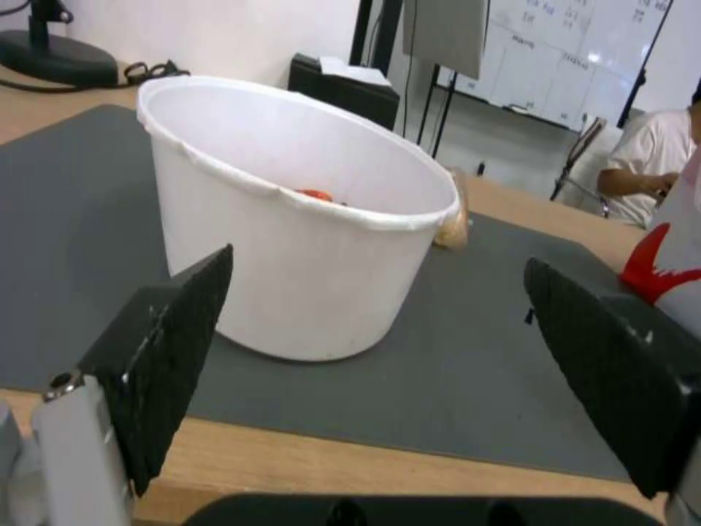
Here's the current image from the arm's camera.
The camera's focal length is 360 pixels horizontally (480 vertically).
### How distant is the surface at (568,68) from the surface at (85,52)?
A. 117.4 in
B. 172.2 in
A

### What depth would a depth sensor at the camera report for the surface at (85,52)?
A. 21.1 in
B. 8.3 in
C. 5.2 in
D. 13.2 in
A

### Is the surface at (371,209) more remote from the camera than the surface at (634,87)?
A. Yes
B. No
B

### 200 in — is the surface at (568,68) closer than that to the camera?
A. No
B. Yes
B

